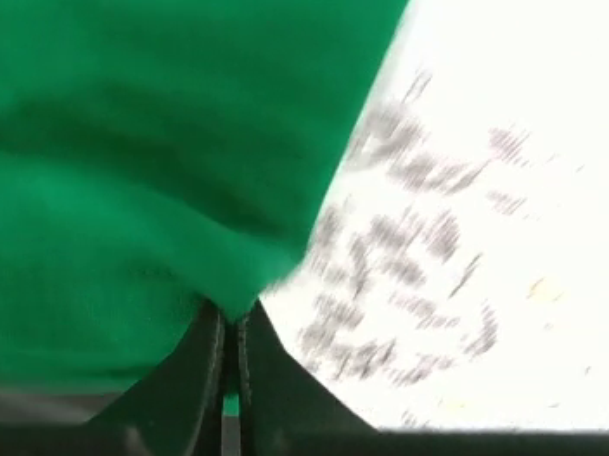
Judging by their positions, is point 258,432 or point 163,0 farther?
point 163,0

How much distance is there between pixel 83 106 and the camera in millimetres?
179

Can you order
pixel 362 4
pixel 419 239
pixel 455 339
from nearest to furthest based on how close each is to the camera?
pixel 362 4 → pixel 419 239 → pixel 455 339

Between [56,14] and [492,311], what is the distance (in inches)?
6.34

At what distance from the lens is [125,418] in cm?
8.0

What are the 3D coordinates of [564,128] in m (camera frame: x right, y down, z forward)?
(0.067, -0.026, 0.182)

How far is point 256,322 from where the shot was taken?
12.4 centimetres

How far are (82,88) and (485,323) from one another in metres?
0.149

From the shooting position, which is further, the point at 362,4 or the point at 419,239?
the point at 419,239

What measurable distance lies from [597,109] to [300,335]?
0.416 feet

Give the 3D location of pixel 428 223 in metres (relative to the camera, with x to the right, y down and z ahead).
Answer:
(0.037, -0.001, 0.209)

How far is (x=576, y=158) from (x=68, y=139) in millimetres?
138

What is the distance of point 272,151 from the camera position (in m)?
0.185

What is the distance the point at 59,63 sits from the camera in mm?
172

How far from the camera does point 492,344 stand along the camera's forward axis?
9.43 inches

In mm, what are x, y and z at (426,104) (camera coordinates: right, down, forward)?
(32, -33, 183)

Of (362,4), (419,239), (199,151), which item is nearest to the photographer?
(362,4)

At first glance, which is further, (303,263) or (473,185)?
(303,263)

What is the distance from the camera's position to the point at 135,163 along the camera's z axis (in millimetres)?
185

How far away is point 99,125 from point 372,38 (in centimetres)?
7.6

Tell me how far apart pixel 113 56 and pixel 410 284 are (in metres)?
0.119

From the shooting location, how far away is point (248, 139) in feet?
0.599

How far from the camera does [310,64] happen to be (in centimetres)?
17.0
